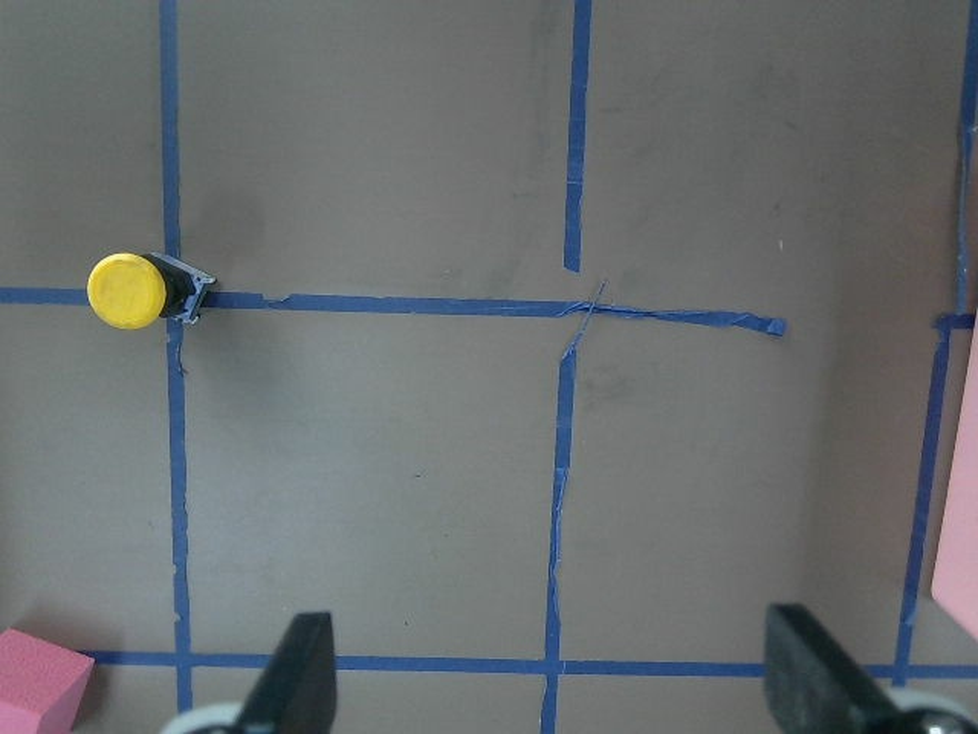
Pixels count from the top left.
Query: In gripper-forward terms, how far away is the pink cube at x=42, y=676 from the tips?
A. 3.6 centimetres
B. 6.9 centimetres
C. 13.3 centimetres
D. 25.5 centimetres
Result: D
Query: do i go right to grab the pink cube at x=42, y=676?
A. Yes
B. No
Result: B
